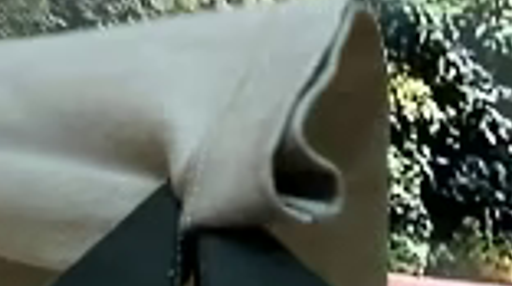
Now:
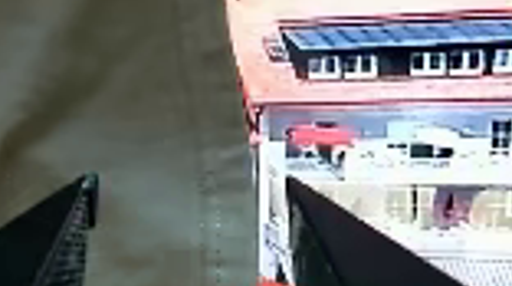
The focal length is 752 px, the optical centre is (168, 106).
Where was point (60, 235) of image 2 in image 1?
on the gripper
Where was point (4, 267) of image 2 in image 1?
on the gripper
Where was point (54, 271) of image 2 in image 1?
on the gripper
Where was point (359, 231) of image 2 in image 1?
on the gripper
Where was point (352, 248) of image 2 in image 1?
on the gripper
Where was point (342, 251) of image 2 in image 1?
on the gripper
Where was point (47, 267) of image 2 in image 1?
on the gripper
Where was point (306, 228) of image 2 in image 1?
on the gripper
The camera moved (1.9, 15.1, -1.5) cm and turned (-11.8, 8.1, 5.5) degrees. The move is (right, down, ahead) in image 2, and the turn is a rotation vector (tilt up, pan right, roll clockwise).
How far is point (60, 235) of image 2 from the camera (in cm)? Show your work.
Match in image 1: it moves with the camera, so can't triangulate
Estimated depth ≈ 13.5 cm
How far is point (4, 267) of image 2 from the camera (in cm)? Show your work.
Match in image 1: it moves with the camera, so can't triangulate
Estimated depth ≈ 11.9 cm
